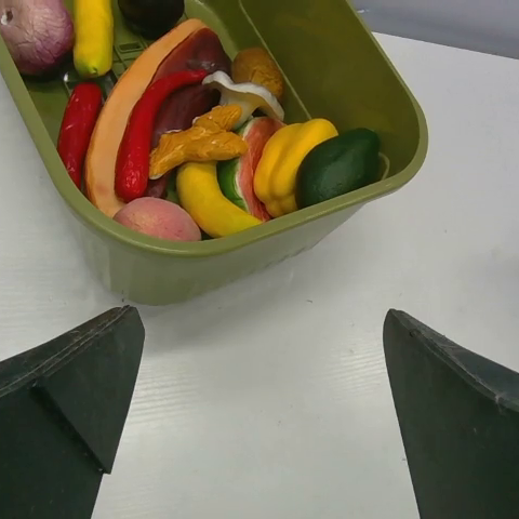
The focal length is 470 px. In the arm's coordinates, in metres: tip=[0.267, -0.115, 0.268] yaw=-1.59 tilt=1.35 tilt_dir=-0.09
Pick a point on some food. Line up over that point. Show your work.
Food: at (149, 215)
Spot straight below the gripper: (163, 419)
Gap right in the image ≈ -0.035 m
Gap up in the image ≈ 0.127 m
Image right, in the arm's axes = (cos(yaw), sin(yaw)) = (cos(-1.59), sin(-1.59)) = (-0.019, -1.000)
Image up, in the arm's axes = (-sin(yaw), cos(yaw)) = (1.000, -0.019)
Move = gap right * image right + gap up * image up = -0.035 * (-0.019, -1.000) + 0.127 * (1.000, -0.019) = (0.128, 0.033) m
New position = tip + move = (0.267, -0.115) + (0.128, 0.033) = (0.395, -0.082) m
Length of the move = sqrt(0.128^2 + 0.033^2) = 0.132 m
Lined up already (within 0.02 m)? 0.132 >= 0.02, so no
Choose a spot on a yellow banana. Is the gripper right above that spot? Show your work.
Yellow banana: at (92, 53)
Spot straight below the gripper: (163, 419)
Gap right in the image ≈ -0.105 m
Gap up in the image ≈ 0.292 m
Image right, in the arm's axes = (cos(yaw), sin(yaw)) = (cos(-1.59), sin(-1.59)) = (-0.019, -1.000)
Image up, in the arm's axes = (-sin(yaw), cos(yaw)) = (1.000, -0.019)
Move = gap right * image right + gap up * image up = -0.105 * (-0.019, -1.000) + 0.292 * (1.000, -0.019) = (0.294, 0.099) m
New position = tip + move = (0.267, -0.115) + (0.294, 0.099) = (0.561, -0.016) m
Length of the move = sqrt(0.294^2 + 0.099^2) = 0.310 m
Lined up (within 0.02 m)? 0.310 >= 0.02, so no
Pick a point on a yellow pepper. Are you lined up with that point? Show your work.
Yellow pepper: at (293, 141)
Spot straight below the gripper: (163, 419)
Gap right in the image ≈ 0.074 m
Gap up in the image ≈ 0.224 m
Image right, in the arm's axes = (cos(yaw), sin(yaw)) = (cos(-1.59), sin(-1.59)) = (-0.019, -1.000)
Image up, in the arm's axes = (-sin(yaw), cos(yaw)) = (1.000, -0.019)
Move = gap right * image right + gap up * image up = 0.074 * (-0.019, -1.000) + 0.224 * (1.000, -0.019) = (0.223, -0.078) m
New position = tip + move = (0.267, -0.115) + (0.223, -0.078) = (0.490, -0.193) m
Length of the move = sqrt(0.223^2 + (-0.078)^2) = 0.236 m
Lined up (within 0.02 m)? 0.236 >= 0.02, so no
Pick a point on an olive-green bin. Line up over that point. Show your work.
Olive-green bin: at (344, 83)
Spot straight below the gripper: (163, 419)
Gap right in the image ≈ 0.114 m
Gap up in the image ≈ 0.282 m
Image right, in the arm's axes = (cos(yaw), sin(yaw)) = (cos(-1.59), sin(-1.59)) = (-0.019, -1.000)
Image up, in the arm's axes = (-sin(yaw), cos(yaw)) = (1.000, -0.019)
Move = gap right * image right + gap up * image up = 0.114 * (-0.019, -1.000) + 0.282 * (1.000, -0.019) = (0.280, -0.119) m
New position = tip + move = (0.267, -0.115) + (0.280, -0.119) = (0.547, -0.234) m
Length of the move = sqrt(0.280^2 + (-0.119)^2) = 0.304 m
Lined up already (within 0.02 m)? 0.304 >= 0.02, so no
